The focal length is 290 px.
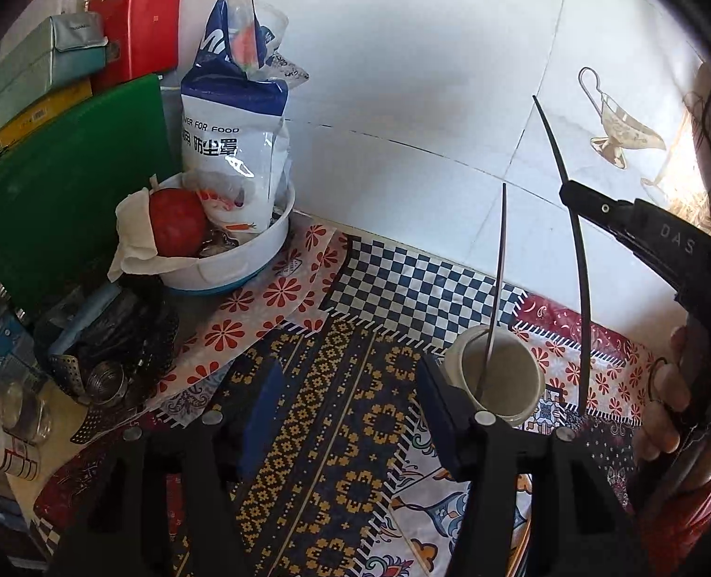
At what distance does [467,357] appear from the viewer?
22.5 cm

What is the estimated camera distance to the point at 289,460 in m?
0.220

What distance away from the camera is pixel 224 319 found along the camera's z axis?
0.866 ft

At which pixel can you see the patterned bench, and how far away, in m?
(349, 437), 0.242 m

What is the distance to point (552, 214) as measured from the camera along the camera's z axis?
0.259 m

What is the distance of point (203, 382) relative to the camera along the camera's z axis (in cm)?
25.2

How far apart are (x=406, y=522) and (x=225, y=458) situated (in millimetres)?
225

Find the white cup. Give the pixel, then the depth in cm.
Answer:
[499,377], 23.0 cm

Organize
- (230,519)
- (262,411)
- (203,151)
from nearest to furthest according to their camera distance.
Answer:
(230,519) → (262,411) → (203,151)

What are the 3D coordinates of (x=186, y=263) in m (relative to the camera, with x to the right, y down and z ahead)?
(-0.144, -0.021, 0.214)

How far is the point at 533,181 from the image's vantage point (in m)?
0.244

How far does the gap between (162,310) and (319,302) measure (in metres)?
0.181

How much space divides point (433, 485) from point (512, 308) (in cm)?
24.5

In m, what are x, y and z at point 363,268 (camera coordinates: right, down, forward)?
(0.011, -0.026, 0.382)

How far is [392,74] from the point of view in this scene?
0.218 meters

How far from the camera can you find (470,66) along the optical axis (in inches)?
7.40

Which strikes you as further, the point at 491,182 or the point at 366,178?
the point at 366,178

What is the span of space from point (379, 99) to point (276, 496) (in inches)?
15.15

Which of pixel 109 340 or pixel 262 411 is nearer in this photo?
pixel 262 411
